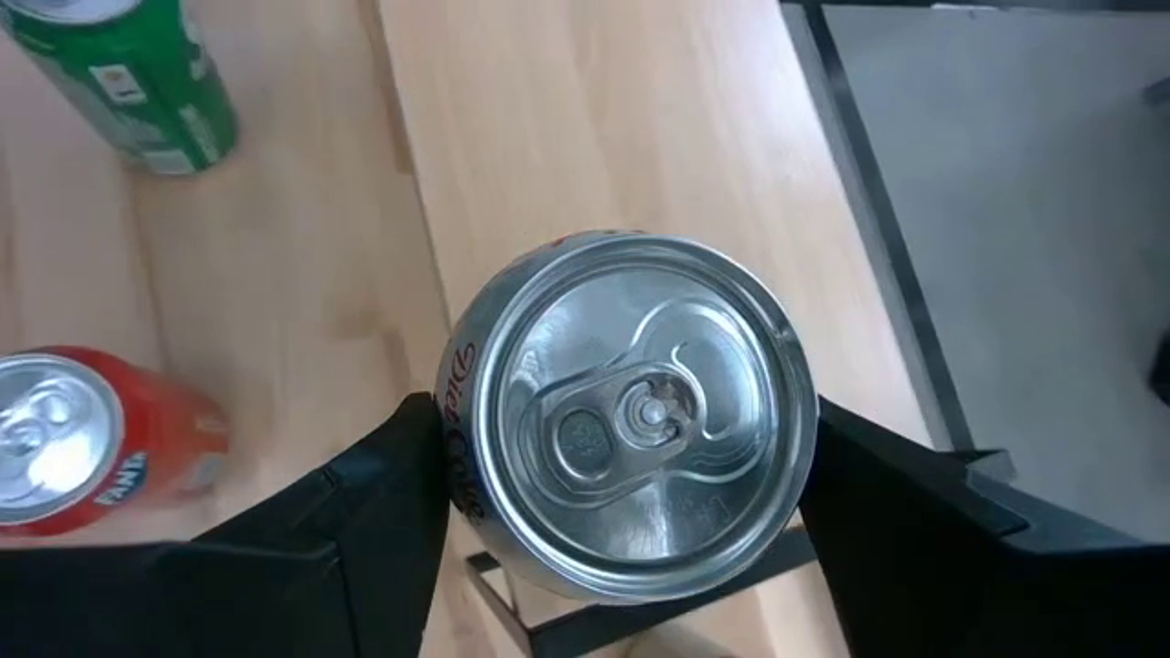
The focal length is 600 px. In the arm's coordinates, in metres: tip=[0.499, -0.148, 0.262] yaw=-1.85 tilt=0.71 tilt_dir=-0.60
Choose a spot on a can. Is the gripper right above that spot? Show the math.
Can: at (629, 435)
Going straight down, the gripper lands at: (640, 425)
Gap right in the image ≈ -0.007 m
Gap up in the image ≈ -0.004 m
Image right, in the arm's axes = (cos(yaw), sin(yaw)) = (cos(-1.85), sin(-1.85)) = (-0.276, -0.961)
Image up, in the arm's axes = (-sin(yaw), cos(yaw)) = (0.961, -0.276)
Move = gap right · image right + gap up · image up = -0.007 · (-0.276, -0.961) + (-0.004) · (0.961, -0.276) = (-0.002, 0.008) m
Target = tip + move = (0.499, -0.148) + (-0.002, 0.008) = (0.497, -0.140) m
Distance to move = √((-0.002)² + 0.008²) = 0.008 m
Lined up (within 0.02 m)? 0.008 < 0.02, so yes
